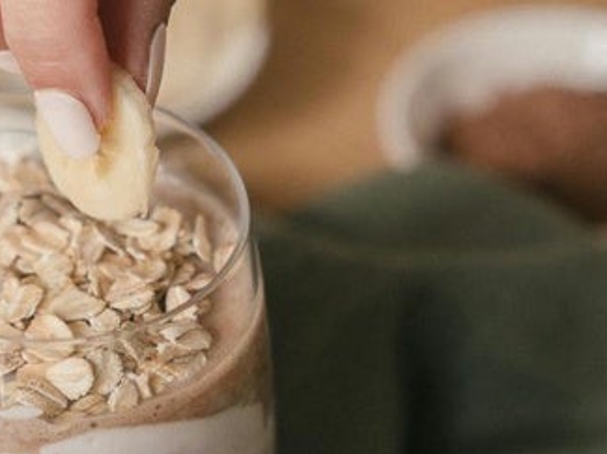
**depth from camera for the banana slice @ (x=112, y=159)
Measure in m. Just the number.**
0.478

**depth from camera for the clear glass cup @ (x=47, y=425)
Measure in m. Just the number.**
0.470

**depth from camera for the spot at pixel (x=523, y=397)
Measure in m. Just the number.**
0.610

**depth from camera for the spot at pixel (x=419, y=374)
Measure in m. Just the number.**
0.618

